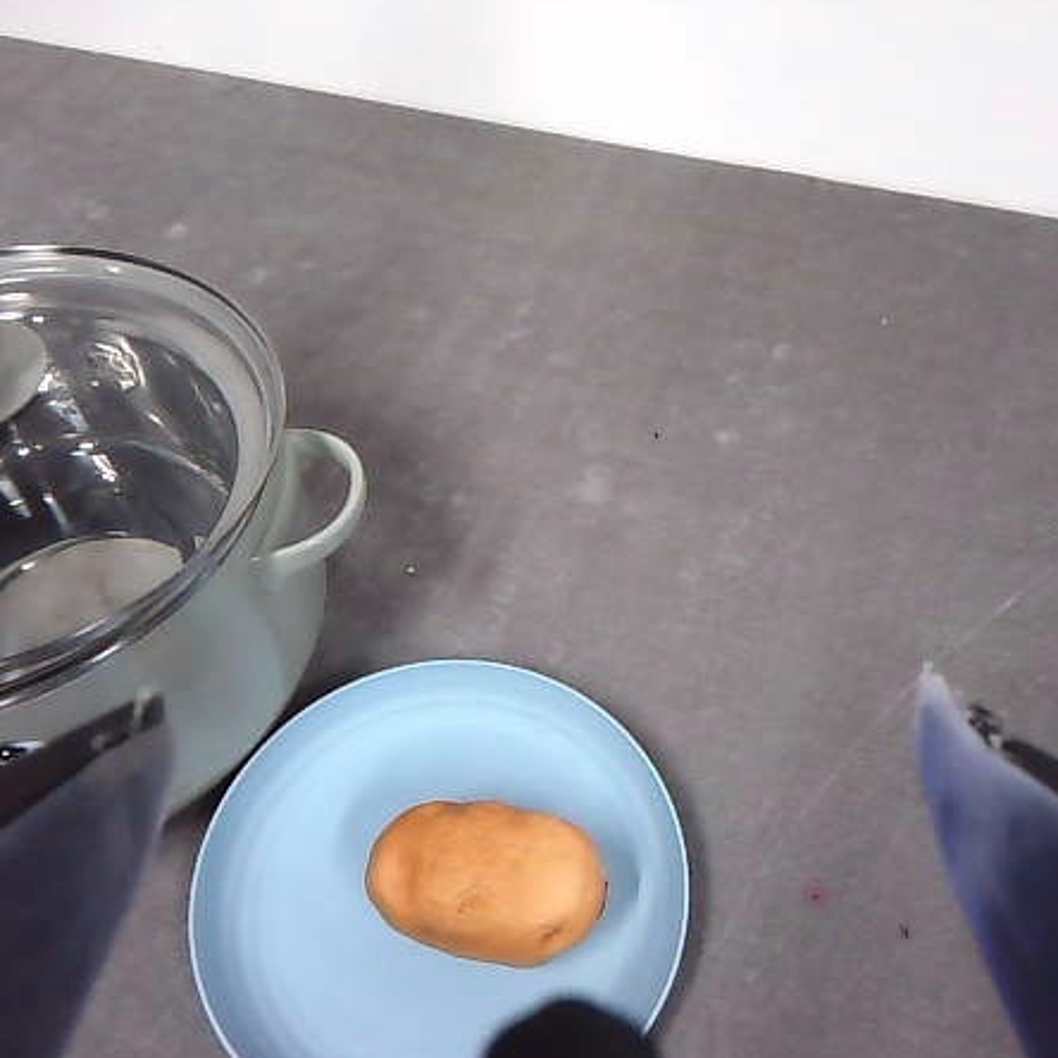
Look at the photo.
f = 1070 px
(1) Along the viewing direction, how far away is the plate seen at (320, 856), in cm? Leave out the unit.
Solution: 46.2
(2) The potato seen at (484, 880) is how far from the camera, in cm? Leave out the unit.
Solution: 40.4
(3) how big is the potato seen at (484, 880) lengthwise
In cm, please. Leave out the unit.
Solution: 9.1
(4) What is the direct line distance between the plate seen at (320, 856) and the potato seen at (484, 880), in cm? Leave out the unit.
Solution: 9.5
